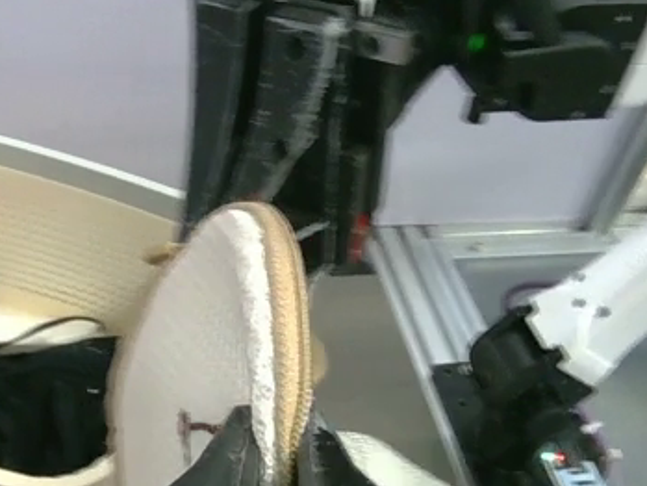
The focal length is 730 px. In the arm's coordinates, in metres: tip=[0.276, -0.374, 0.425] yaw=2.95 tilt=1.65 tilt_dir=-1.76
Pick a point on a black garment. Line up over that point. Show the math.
Black garment: pixel (25, 412)
Where the gripper would land: (279, 424)
Error right in the image ≈ -0.171 m
Error up in the image ≈ 0.234 m
Image right, in the arm's axes = (cos(yaw), sin(yaw)) = (cos(2.95), sin(2.95)) = (-0.982, 0.190)
Image up, in the arm's axes = (-sin(yaw), cos(yaw)) = (-0.190, -0.982)
Move = error right * image right + error up * image up = -0.171 * (-0.982, 0.190) + 0.234 * (-0.190, -0.982) = (0.123, -0.262) m
Target = tip + move = (0.276, -0.374) + (0.123, -0.262) = (0.399, -0.636) m
Distance to move = sqrt(0.123^2 + (-0.262)^2) = 0.289 m
Lined up before the move (within 0.02 m)? 0.289 >= 0.02, so no
